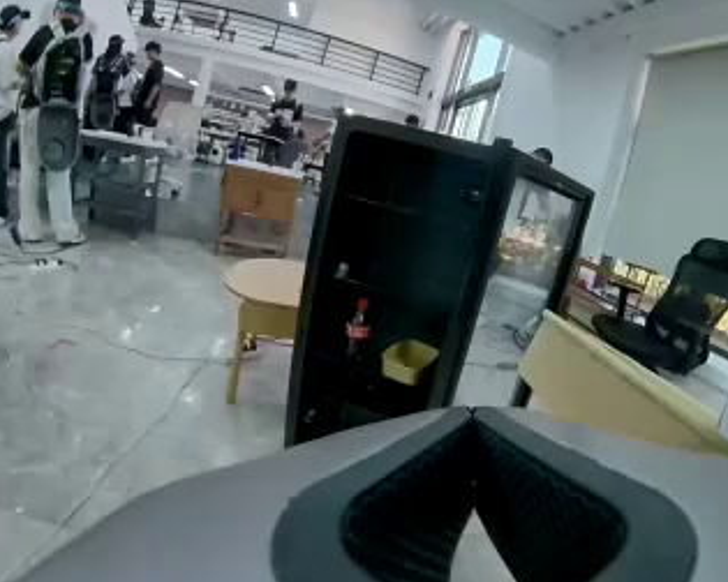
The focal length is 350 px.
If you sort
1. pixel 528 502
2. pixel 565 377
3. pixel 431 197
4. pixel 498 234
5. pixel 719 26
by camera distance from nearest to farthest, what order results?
pixel 528 502 → pixel 565 377 → pixel 498 234 → pixel 431 197 → pixel 719 26

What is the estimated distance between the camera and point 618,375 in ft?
0.455

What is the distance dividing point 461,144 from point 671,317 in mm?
1746

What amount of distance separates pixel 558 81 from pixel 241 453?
364.7 centimetres

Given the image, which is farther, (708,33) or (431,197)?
(708,33)

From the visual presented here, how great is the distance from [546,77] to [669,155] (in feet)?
5.577

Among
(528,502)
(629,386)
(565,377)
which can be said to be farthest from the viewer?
(565,377)

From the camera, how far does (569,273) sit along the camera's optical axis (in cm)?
76.4

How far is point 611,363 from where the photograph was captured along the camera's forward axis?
14.4 centimetres

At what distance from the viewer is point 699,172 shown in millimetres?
1456

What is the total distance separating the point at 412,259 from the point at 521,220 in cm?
28.9

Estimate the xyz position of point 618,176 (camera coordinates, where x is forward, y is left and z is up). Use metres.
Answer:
(2.083, -1.906, 0.857)

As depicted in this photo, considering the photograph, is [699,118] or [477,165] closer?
[477,165]

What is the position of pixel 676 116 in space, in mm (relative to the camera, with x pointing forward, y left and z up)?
(1588, -2122, 1208)

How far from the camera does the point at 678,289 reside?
1.436 meters

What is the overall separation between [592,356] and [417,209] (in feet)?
2.174

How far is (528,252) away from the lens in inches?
26.29

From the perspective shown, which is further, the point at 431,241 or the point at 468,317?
the point at 431,241

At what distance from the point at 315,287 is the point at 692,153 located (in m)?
2.471

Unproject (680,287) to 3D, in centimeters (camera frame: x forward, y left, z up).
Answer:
(142.4, -172.5, -4.2)

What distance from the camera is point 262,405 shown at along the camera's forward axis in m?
1.405

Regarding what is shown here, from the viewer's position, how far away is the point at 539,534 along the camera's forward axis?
7.4 cm

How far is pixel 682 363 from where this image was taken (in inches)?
50.39
